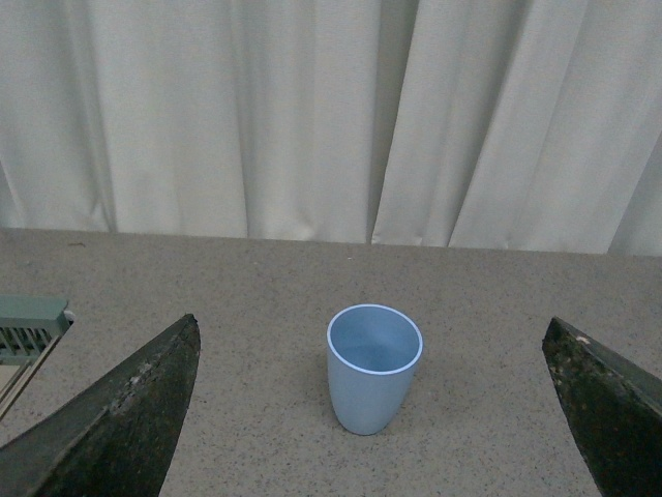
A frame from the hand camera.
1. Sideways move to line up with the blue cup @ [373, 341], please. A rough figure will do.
Right by 3 centimetres.
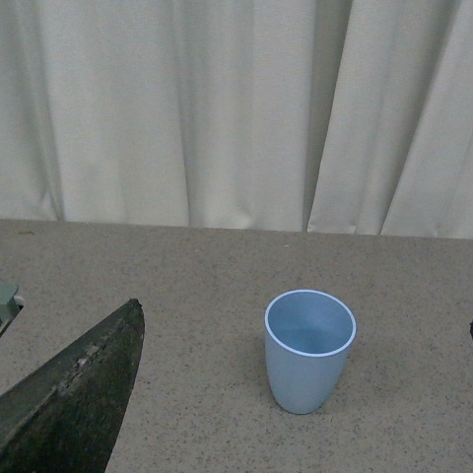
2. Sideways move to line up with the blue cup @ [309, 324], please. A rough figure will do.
Right by 3 centimetres.
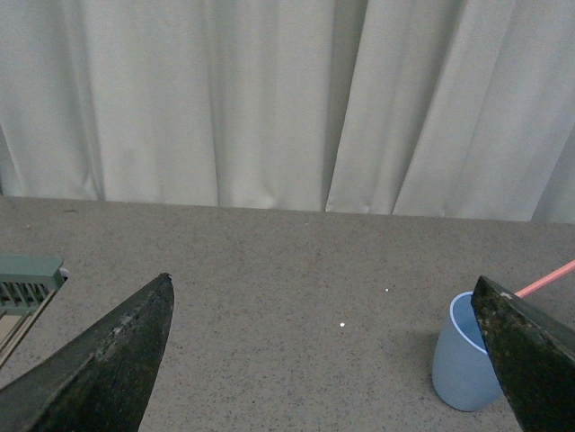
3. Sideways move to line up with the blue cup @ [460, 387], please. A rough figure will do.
Right by 16 centimetres.
